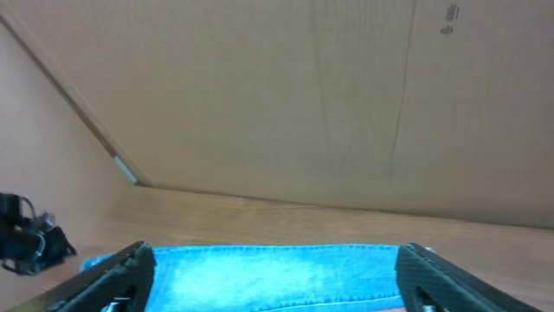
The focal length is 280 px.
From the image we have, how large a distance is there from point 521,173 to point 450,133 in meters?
0.181

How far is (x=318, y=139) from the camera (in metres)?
0.626

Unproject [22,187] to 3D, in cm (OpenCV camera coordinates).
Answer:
(-68.2, 8.9, 75.4)

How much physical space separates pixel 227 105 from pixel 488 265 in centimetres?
66.1

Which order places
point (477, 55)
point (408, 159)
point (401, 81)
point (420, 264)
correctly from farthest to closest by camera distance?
point (408, 159)
point (401, 81)
point (477, 55)
point (420, 264)

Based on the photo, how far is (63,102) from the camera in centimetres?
83.7

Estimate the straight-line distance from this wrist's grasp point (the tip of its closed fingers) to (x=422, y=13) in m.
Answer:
0.420

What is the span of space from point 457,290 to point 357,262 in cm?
65.8

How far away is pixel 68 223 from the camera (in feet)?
2.853

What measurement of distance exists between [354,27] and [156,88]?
461 millimetres

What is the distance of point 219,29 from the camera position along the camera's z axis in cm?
49.1

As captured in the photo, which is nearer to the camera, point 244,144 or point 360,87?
point 360,87

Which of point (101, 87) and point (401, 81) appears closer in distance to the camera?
point (401, 81)

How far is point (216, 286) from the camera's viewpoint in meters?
0.697

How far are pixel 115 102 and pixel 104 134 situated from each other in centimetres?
20.5

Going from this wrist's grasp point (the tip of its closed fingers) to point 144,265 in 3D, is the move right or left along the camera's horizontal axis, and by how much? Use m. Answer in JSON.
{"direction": "left", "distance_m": 0.041}

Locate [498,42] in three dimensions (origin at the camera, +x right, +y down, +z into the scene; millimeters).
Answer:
(309, -156, 385)

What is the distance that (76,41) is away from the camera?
2.025 ft

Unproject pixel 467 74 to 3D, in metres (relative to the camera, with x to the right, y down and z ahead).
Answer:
(0.299, -0.123, 0.430)

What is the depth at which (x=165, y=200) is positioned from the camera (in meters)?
0.979

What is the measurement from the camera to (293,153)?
0.684 meters

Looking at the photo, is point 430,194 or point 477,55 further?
point 430,194

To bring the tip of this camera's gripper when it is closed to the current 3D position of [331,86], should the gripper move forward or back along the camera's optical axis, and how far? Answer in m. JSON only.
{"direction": "forward", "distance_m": 0.416}

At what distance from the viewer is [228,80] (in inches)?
22.39

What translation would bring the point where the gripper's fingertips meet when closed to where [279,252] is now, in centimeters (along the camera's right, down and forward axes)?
(1.2, 21.9, 63.5)

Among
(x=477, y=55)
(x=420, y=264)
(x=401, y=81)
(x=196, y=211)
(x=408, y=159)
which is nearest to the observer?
(x=420, y=264)

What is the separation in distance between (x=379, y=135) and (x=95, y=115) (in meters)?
0.784
